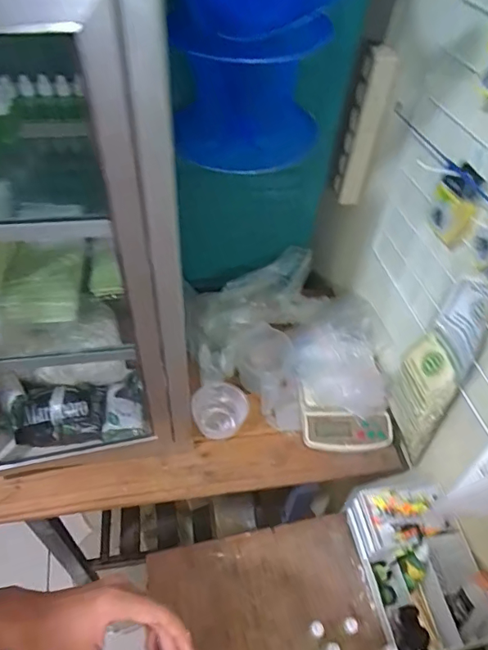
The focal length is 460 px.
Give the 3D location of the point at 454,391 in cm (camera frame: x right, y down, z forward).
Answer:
(30.1, 9.6, 66.2)

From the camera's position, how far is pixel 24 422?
0.728 meters

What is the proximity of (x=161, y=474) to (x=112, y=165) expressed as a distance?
52.1cm

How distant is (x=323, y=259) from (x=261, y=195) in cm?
23.6

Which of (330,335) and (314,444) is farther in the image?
(330,335)

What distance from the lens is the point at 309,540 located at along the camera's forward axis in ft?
2.605

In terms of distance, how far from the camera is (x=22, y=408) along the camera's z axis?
73.4 cm

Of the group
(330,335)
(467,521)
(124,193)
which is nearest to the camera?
(124,193)

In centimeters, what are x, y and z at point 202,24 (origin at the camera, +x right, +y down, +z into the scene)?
(-4.0, -29.1, 44.7)

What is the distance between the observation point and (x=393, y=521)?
73.7 centimetres

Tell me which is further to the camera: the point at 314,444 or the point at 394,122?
the point at 314,444

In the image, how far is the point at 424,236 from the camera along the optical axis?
72.7 cm

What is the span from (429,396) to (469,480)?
0.597 ft

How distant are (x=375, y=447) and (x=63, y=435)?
1.722 feet

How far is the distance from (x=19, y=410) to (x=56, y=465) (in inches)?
4.47

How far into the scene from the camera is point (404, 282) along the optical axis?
781mm

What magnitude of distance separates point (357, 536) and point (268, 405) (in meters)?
0.257

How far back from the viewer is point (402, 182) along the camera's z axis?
0.760 metres

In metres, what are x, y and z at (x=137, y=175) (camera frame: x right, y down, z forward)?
(-0.111, -0.155, 0.478)

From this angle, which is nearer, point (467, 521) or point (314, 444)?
point (467, 521)

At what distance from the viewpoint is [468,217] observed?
584 mm

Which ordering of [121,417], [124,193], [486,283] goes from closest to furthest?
[124,193] < [486,283] < [121,417]

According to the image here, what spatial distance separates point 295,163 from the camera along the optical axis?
0.786m
